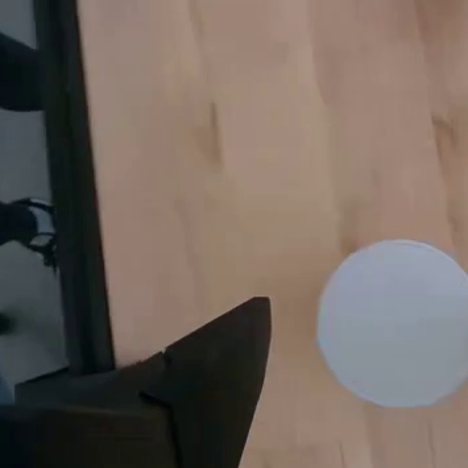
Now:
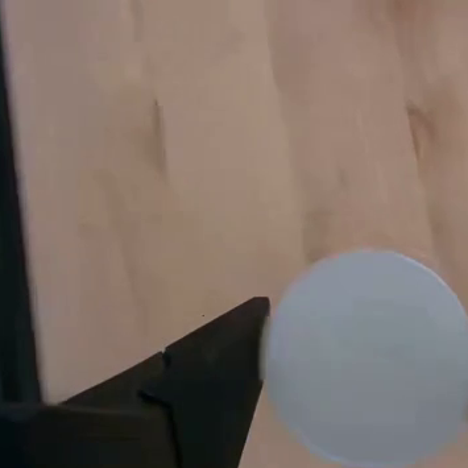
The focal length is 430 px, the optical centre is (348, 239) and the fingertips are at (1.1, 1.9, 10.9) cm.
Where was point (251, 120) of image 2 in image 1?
[296, 124]
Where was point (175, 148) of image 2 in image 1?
[230, 146]
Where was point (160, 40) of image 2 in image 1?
[218, 46]
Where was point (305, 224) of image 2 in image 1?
[340, 217]
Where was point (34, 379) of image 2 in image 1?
[109, 342]
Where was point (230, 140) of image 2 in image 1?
[277, 141]
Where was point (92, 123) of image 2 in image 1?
[157, 119]
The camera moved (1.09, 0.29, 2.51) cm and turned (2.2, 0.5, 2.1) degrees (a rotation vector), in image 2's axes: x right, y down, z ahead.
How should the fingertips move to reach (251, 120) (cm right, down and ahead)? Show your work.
In image 1: (296, 124)
Lens distortion: small
Corrected for the turn = (296, 124) rotated by (-2.2, -0.5, -2.1) degrees = (289, 143)
Shift in x = 289 - 251 = 38 px
Pixels from centre = 289 - 348 = -59 px
Depth = (focal length * move right - pixels from centre * move ahead) / shift = (430 * 1.09 - (-59) * 2.51) / 38 = (468.7 - (-148.09)) / 38 = 616.79 / 38 = 16.2 cm
Right of the camera = (x - centre x) * depth / focal length = (251 - 348) * 16.2 / 430 = -3.7 cm
Down from the camera = (y - centre y) * depth / focal length = (120 - 239) * 16.2 / 430 = -4.5 cm
From the fingertips = (right, down, depth) - fingertips = (-3.7, -4.5, 16.2) - (1.1, 1.9, 10.9) = (-4.8, -6.4, 5.3) cm
If I closed now, would that point be between the fingertips? no
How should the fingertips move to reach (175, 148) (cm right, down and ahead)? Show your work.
In image 1: (230, 146)
Lens distortion: small
Corrected for the turn = (230, 146) rotated by (-2.2, -0.5, -2.1) degrees = (224, 167)
Shift in x = 224 - 175 = 49 px
Pixels from centre = 224 - 348 = -124 px
Depth = (focal length * move right - pixels from centre * move ahead) / shift = (430 * 1.09 - (-124) * 2.51) / 49 = (468.7 - (-311.24)) / 49 = 779.94 / 49 = 15.9 cm
Right of the camera = (x - centre x) * depth / focal length = (175 - 348) * 15.9 / 430 = -6.4 cm
Down from the camera = (y - centre y) * depth / focal length = (148 - 239) * 15.9 / 430 = -3.4 cm
From the fingertips = (right, down, depth) - fingertips = (-6.4, -3.4, 15.9) - (1.1, 1.9, 10.9) = (-7.5, -5.3, 5.0) cm
If I closed now, would that point be between the fingertips? no
